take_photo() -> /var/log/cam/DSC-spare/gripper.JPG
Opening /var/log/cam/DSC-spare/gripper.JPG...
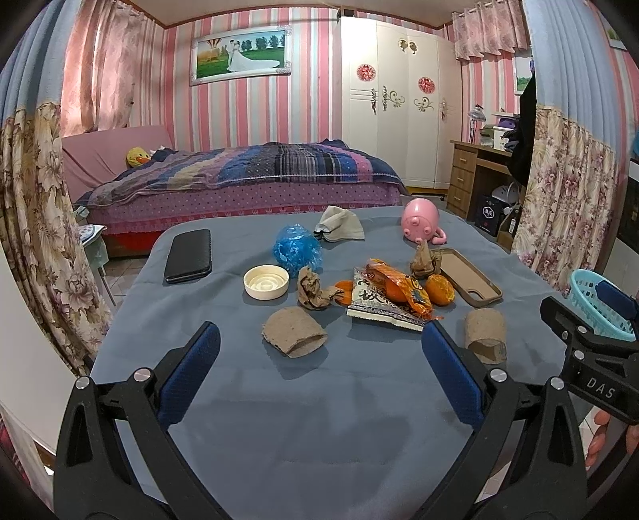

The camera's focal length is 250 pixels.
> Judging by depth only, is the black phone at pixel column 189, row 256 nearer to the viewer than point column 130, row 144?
yes
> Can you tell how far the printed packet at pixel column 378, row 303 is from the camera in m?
0.263 metres
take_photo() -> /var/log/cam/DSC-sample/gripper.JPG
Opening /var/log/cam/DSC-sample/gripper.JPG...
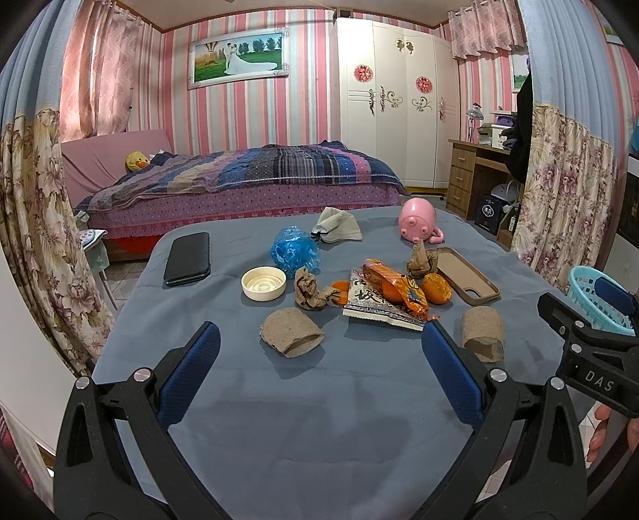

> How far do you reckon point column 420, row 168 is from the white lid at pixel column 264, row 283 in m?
2.862 metres
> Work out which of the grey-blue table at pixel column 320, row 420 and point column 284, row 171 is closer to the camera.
the grey-blue table at pixel column 320, row 420
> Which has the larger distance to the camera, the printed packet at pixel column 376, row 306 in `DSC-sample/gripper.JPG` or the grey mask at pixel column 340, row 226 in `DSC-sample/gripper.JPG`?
the grey mask
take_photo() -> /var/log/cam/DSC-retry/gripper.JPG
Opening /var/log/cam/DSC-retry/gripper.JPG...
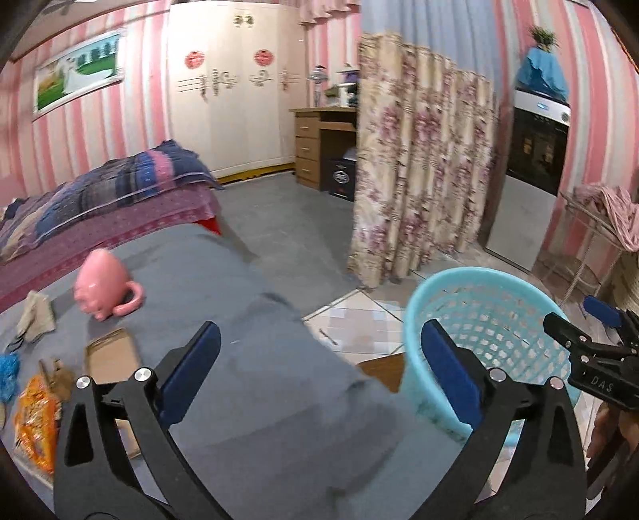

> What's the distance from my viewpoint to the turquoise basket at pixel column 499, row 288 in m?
0.288 metres
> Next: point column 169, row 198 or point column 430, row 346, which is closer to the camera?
point column 430, row 346
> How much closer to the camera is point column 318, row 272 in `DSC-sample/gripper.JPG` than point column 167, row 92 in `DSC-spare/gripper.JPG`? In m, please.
1.931 metres
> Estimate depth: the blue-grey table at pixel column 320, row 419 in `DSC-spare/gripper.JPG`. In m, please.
0.169 metres
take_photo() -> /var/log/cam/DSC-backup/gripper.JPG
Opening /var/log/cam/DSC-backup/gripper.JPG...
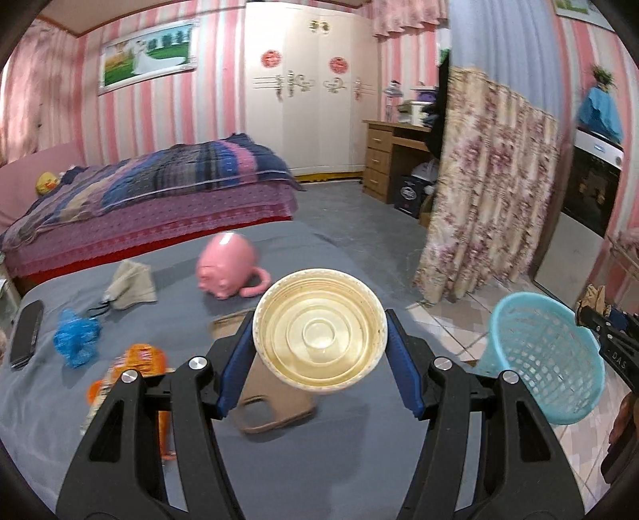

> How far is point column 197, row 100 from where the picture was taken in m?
2.234 metres
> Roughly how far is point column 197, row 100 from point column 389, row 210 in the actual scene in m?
2.495 metres
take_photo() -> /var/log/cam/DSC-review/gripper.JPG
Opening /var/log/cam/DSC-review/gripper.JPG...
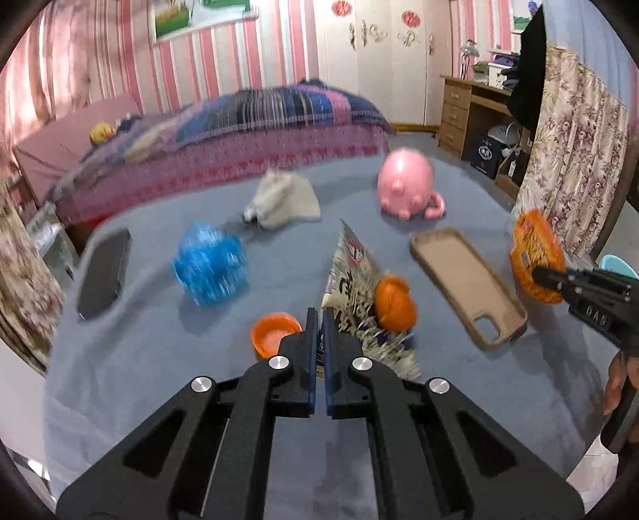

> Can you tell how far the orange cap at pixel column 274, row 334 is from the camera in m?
0.196 metres
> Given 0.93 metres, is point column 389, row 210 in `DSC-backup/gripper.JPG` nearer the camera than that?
no
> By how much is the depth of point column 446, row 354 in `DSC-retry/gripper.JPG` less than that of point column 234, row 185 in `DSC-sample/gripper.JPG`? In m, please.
1.126 metres
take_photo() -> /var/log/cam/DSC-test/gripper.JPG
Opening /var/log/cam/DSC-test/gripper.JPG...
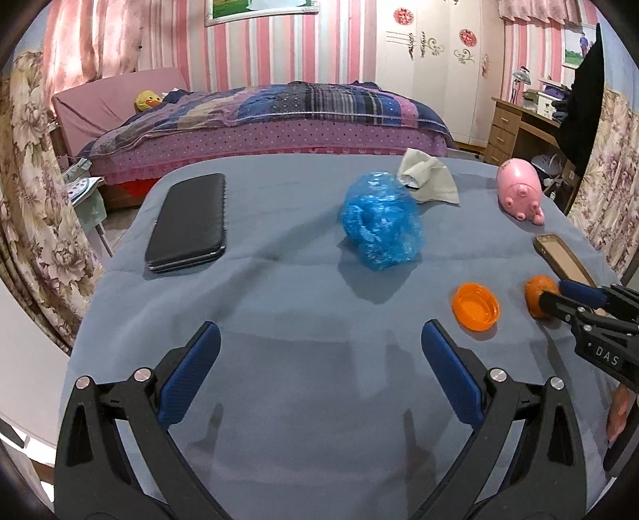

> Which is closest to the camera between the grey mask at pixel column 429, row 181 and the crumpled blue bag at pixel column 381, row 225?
the crumpled blue bag
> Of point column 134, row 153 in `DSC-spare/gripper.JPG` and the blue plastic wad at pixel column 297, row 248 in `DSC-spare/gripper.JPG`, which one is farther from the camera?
point column 134, row 153 in `DSC-spare/gripper.JPG`
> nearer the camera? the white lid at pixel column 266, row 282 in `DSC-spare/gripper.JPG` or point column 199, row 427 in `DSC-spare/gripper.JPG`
point column 199, row 427 in `DSC-spare/gripper.JPG`
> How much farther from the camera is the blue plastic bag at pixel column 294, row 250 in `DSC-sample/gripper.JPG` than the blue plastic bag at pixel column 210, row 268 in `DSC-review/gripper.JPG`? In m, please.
0.141 metres
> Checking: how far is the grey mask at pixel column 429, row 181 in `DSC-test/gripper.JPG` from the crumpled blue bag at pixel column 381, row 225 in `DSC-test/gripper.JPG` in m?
0.147 metres
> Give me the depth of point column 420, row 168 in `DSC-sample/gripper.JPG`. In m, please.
2.658 metres
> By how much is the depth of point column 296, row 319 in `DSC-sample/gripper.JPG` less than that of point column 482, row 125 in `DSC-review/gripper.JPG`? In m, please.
1.275 metres
